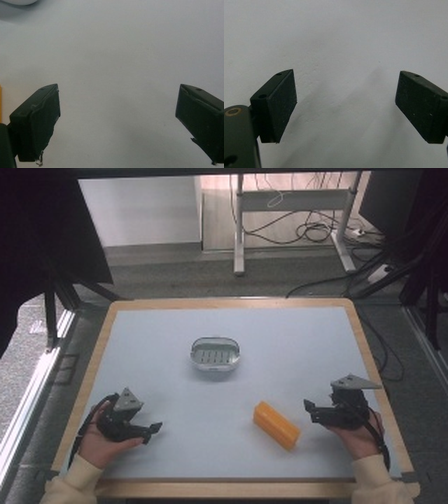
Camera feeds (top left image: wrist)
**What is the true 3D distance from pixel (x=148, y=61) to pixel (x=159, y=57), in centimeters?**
Straight line: 1.6 cm.

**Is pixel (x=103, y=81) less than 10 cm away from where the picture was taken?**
no

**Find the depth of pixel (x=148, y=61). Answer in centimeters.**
Somewhere near 18.3 cm.

